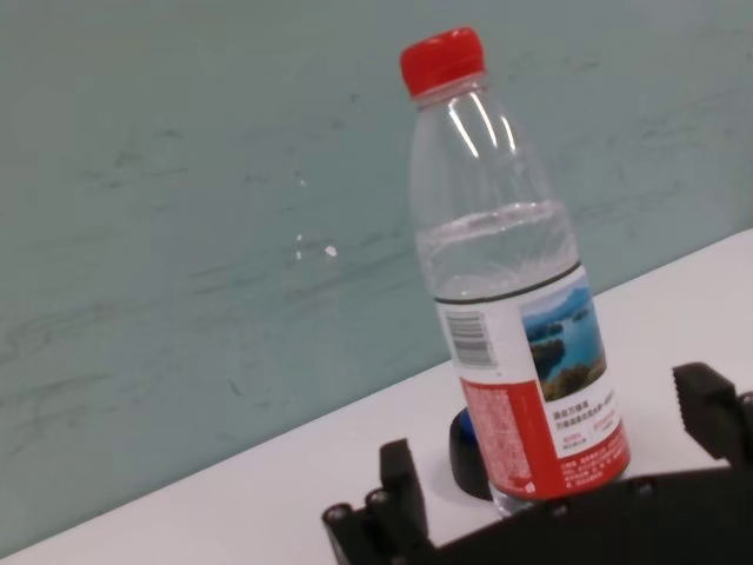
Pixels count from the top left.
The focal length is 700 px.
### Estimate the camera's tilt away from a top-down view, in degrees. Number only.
79

